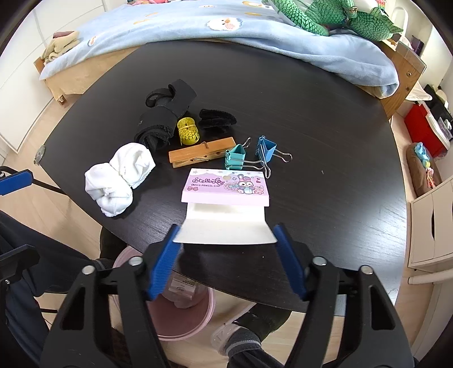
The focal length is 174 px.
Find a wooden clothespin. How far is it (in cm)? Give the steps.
Position in the image: (202, 156)
Endpoints: (169, 159), (236, 144)
Size in the image = √((236 - 169)² + (159 - 144)²) = 69 px
True size ≈ 6.1 cm
Distance from the camera = focal length · true size / size in the image = 174 · 6.1 / 69 = 15.4 cm
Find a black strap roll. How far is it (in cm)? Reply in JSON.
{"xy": [166, 119], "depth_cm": 14.6}
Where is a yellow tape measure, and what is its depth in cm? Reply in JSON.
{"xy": [187, 131], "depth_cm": 15.9}
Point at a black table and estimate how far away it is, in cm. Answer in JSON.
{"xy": [326, 136], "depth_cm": 17.7}
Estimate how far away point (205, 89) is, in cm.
20.7
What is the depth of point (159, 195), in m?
0.146
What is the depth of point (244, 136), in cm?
17.3
